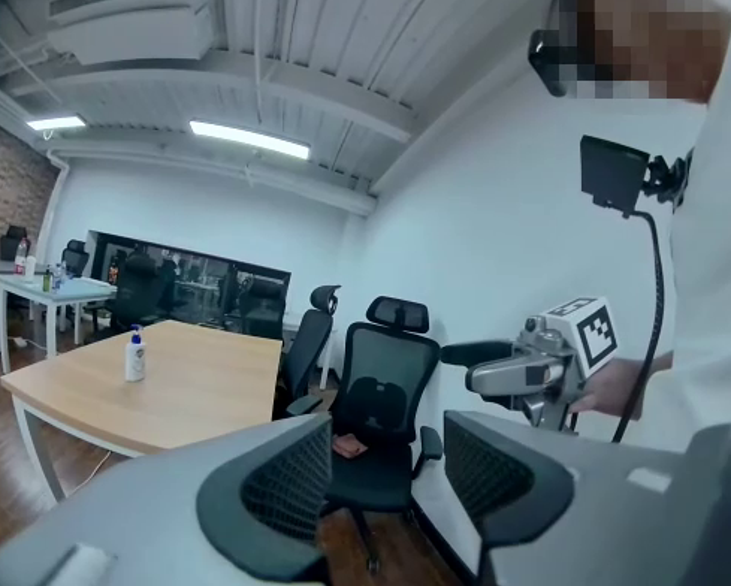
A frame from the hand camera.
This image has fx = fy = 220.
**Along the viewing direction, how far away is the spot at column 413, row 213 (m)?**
1.57 m from the camera.

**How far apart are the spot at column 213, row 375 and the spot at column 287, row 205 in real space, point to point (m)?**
That's roughly 2.52 m.

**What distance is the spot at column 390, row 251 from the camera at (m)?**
Around 1.82 m.

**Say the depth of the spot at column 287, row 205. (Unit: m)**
Around 2.74 m.

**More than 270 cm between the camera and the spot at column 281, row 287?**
No.

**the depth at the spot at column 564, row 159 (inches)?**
I'd say 21 in.

